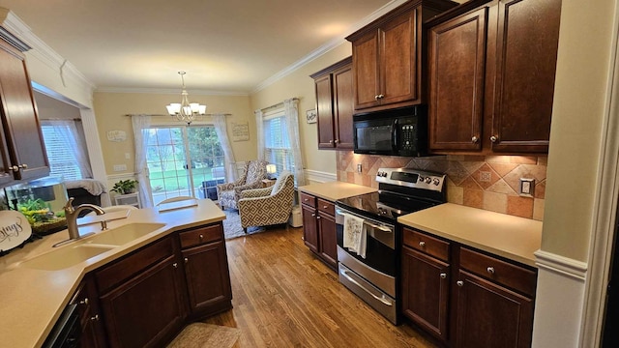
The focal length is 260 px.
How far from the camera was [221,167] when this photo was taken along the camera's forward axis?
6648 millimetres

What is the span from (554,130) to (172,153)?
6539mm

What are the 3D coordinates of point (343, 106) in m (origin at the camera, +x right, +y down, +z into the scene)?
(0.39, -0.75, 2.93)

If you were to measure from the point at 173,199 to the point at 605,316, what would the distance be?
10.7 feet

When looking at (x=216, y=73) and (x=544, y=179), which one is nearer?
(x=544, y=179)

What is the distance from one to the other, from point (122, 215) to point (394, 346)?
2.54 meters

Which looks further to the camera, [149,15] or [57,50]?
[57,50]

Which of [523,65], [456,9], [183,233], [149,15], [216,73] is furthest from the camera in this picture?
[216,73]

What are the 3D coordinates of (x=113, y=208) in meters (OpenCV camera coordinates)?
(-2.15, 0.38, 2.87)

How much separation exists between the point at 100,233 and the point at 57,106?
5.54 meters

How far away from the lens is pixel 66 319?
1116 millimetres

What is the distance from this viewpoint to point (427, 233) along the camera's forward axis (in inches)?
68.9

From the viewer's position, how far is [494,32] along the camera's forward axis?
5.06ft

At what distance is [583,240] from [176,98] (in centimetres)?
669

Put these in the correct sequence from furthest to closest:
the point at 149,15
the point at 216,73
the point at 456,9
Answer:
the point at 216,73 > the point at 149,15 > the point at 456,9

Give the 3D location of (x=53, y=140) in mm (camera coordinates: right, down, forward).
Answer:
(-5422, -707, 5535)

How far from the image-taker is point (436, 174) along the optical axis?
7.32 ft

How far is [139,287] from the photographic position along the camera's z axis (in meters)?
1.75

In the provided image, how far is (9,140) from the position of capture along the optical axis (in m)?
1.57

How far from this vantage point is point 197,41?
10.3 feet

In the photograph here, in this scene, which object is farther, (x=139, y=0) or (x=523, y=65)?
(x=139, y=0)

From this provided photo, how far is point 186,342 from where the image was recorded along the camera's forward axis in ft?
6.66

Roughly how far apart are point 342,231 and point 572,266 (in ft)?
5.46
